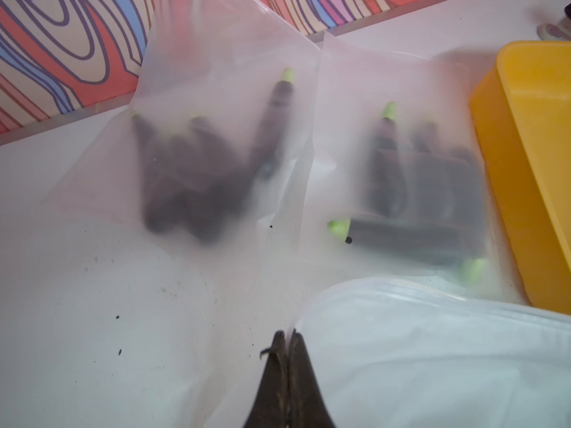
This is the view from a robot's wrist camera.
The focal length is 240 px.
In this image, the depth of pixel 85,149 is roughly 306 mm.
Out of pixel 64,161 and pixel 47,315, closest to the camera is pixel 47,315.
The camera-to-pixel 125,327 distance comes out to 253 mm.
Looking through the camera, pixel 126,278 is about 266 mm away.
